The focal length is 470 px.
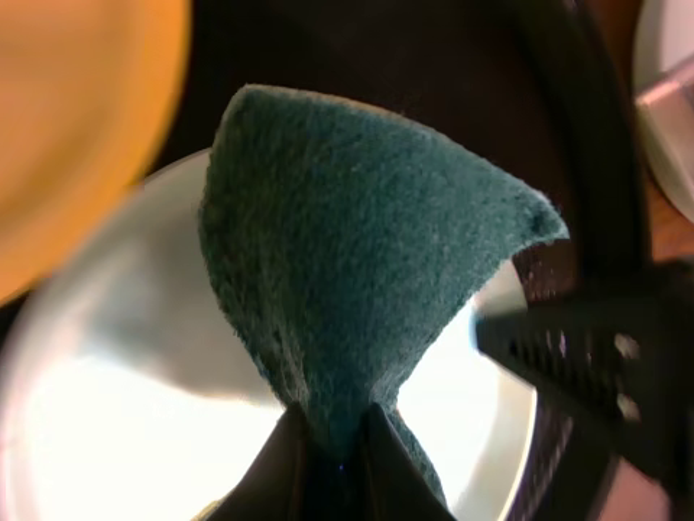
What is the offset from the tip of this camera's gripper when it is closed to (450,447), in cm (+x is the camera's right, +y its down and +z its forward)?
(4.7, 4.5, 10.2)

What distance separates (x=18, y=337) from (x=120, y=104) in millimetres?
72

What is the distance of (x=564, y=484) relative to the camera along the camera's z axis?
23.1 cm

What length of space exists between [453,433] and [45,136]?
7.09 inches

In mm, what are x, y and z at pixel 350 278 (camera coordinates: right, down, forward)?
(1, 3, 86)

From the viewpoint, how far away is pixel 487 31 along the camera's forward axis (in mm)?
200

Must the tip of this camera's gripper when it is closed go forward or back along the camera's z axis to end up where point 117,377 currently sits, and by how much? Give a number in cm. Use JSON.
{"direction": "forward", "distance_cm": 4.6}

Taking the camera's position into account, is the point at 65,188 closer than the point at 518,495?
Yes

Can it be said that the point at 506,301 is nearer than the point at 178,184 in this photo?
No

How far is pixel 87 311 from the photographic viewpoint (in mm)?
136

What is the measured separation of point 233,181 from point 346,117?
0.084ft

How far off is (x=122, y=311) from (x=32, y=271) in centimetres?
2.8

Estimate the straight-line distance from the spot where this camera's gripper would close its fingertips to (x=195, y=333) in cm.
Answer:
7.2

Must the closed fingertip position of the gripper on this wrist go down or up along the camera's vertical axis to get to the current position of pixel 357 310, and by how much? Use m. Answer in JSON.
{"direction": "up", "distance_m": 0.025}

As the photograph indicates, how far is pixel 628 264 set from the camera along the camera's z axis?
24.1 cm

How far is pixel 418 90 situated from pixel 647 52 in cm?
14.0

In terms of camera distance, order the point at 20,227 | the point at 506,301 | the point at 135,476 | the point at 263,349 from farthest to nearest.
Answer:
the point at 506,301, the point at 135,476, the point at 20,227, the point at 263,349

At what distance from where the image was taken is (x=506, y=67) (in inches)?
8.10

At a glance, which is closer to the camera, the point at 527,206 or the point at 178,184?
the point at 527,206

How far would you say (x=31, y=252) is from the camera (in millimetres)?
120

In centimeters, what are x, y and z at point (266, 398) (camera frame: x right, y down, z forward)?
(-2.8, 4.8, 16.2)

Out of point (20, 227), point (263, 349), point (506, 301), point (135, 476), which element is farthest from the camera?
point (506, 301)

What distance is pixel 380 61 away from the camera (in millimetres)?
179

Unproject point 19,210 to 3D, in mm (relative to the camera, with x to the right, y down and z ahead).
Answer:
(-86, -13, 119)

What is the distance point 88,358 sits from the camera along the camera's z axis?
0.450 feet

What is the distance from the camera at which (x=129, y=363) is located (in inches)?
5.60

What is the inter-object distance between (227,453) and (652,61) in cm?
26.8
